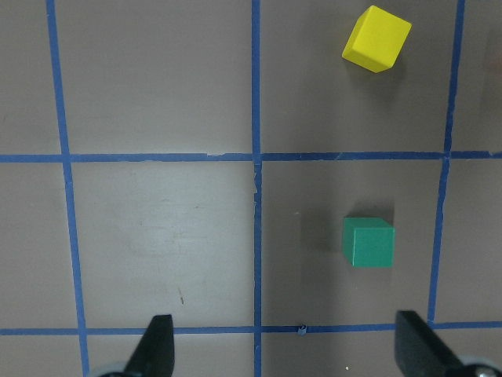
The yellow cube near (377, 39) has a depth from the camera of fifteen inches.
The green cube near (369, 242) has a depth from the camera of seventeen inches.
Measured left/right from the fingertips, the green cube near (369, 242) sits five inches to the right.
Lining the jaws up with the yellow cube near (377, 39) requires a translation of five inches to the right and seven inches up.
